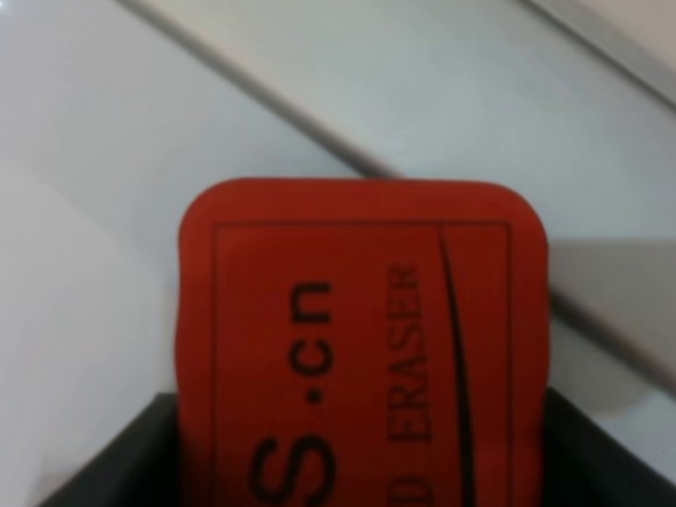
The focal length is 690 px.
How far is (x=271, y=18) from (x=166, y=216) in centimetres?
3.9

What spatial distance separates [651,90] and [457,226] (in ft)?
0.152

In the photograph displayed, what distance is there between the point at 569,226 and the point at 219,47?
69 millimetres

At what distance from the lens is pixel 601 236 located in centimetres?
12.5

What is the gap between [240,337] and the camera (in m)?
0.106

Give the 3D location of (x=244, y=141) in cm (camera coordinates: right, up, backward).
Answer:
(-1.6, 2.0, -12.3)

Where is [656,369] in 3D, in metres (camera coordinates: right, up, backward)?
(0.058, -0.021, -0.128)

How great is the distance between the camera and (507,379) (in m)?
0.107

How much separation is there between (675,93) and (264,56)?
0.072 meters

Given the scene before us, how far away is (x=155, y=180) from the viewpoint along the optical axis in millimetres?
122

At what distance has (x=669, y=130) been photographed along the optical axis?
12.3 centimetres

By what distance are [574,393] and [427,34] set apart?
0.070m

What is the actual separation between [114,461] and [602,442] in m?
0.073

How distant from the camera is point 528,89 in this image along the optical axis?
0.402 feet

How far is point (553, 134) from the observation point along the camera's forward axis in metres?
0.123

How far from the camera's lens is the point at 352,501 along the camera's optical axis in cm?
10.7

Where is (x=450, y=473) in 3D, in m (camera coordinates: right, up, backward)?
(0.017, -0.034, -0.107)

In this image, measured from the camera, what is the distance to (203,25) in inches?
4.80
